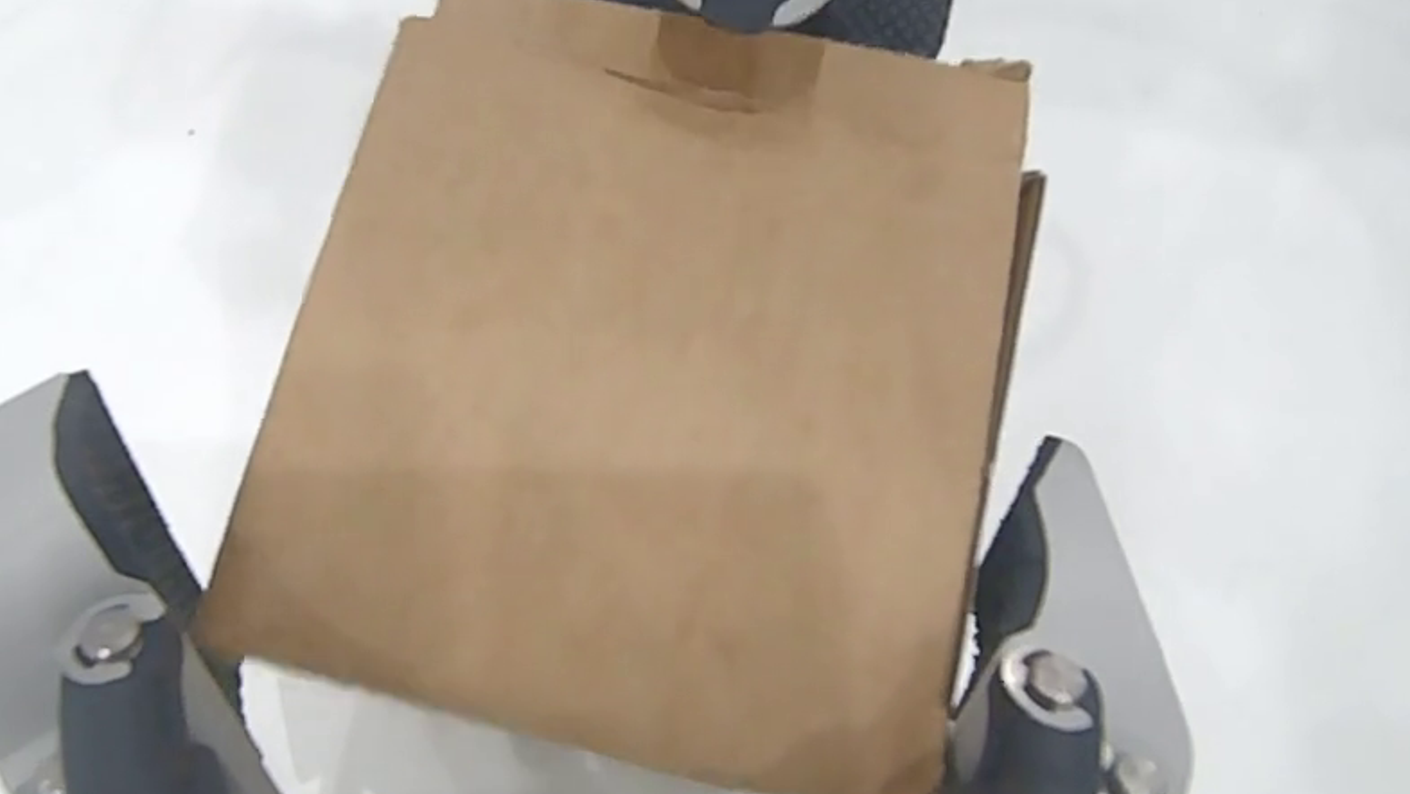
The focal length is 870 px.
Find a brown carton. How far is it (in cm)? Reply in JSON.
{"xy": [625, 446], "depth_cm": 10.1}
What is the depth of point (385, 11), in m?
0.216
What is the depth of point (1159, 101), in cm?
21.5
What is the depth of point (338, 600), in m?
0.095
